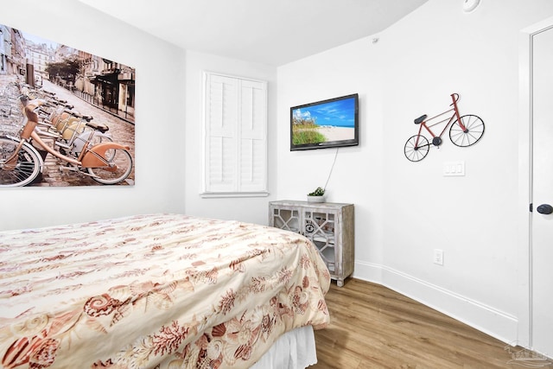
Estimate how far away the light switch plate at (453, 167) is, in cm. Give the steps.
Endpoints: (443, 168), (465, 168)
True size ~ 17.1 cm
Size in the image = 465 - 443 = 22 px
Focal length ~ 250 px
Distance from the camera = focal length * true size / size in the image = 250 * 17.1 / 22 = 194.3 cm
